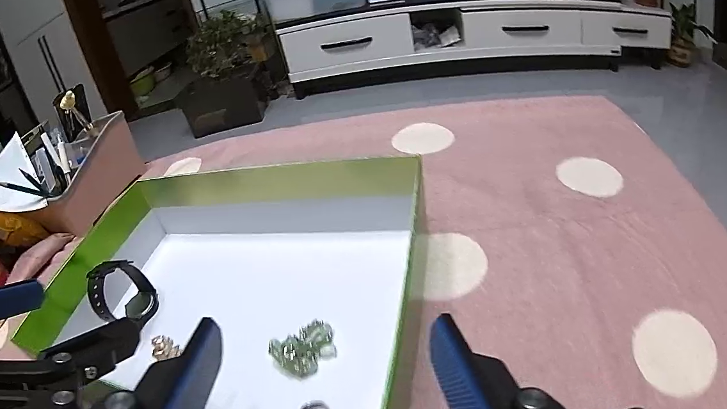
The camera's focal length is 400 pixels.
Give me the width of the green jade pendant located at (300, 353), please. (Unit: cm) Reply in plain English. Measured across, the green jade pendant located at (300, 353) comes to 4.0 cm.
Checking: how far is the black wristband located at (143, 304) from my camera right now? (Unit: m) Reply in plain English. The distance between the lens and the black wristband located at (143, 304) is 0.316 m.
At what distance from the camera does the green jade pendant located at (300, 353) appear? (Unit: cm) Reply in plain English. From where the picture was taken, the green jade pendant located at (300, 353) is about 24.5 cm away.
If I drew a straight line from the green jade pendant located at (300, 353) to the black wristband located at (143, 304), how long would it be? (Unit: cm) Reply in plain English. distance from the green jade pendant located at (300, 353) to the black wristband located at (143, 304) is roughly 16.1 cm
